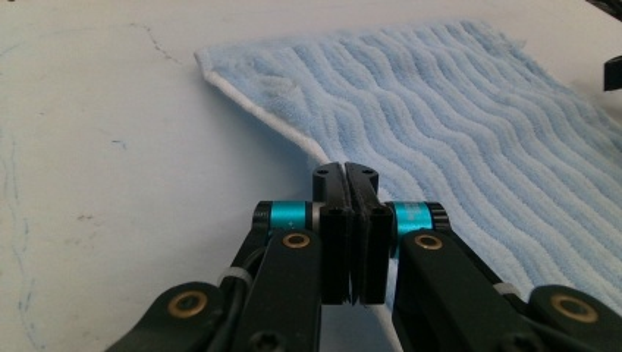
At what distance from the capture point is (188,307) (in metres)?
0.06

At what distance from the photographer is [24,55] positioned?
149 millimetres

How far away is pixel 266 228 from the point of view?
83 mm

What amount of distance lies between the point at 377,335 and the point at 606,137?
0.22 meters

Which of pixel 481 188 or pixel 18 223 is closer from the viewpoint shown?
pixel 18 223

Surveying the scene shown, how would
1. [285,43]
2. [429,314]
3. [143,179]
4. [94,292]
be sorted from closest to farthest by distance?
[429,314], [94,292], [143,179], [285,43]

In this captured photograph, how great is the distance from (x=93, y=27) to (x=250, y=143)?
0.374 ft

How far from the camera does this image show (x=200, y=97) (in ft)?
0.52

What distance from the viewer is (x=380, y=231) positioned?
7.8 centimetres

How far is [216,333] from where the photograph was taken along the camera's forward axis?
2.06 inches

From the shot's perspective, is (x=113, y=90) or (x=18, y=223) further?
(x=113, y=90)

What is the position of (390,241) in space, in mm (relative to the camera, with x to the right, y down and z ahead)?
(20, 16, 80)

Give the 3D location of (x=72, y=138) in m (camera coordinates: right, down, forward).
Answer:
(-0.097, -0.015, 0.128)

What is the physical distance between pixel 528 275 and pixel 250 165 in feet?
0.43

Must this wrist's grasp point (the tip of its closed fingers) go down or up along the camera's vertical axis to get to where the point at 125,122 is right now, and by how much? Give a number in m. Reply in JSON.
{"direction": "up", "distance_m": 0.031}

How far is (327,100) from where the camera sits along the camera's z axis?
0.566 ft

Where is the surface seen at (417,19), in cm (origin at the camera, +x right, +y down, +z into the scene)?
(9.0, -13.3, 27.0)

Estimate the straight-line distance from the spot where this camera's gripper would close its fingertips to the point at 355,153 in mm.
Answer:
48

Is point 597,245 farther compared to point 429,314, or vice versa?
point 597,245

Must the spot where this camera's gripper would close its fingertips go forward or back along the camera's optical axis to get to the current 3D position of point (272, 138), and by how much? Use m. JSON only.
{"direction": "forward", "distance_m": 0.037}

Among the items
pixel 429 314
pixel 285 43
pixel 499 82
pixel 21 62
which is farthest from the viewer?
pixel 499 82

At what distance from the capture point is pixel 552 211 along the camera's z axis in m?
0.17

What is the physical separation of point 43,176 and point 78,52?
7.8 cm

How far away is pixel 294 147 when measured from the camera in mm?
149

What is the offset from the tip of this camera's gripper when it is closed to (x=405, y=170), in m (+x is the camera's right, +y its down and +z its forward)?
(0.037, -0.010, 0.044)

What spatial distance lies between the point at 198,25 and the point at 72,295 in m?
0.16

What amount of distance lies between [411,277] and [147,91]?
0.479ft
